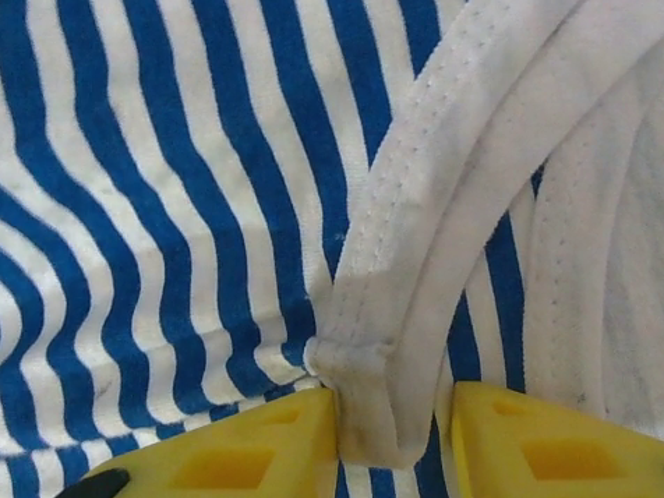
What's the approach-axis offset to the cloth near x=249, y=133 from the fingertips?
0.6 in
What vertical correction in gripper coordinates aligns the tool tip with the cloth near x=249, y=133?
up: 1.8 in
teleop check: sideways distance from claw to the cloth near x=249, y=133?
left: 1.0 in
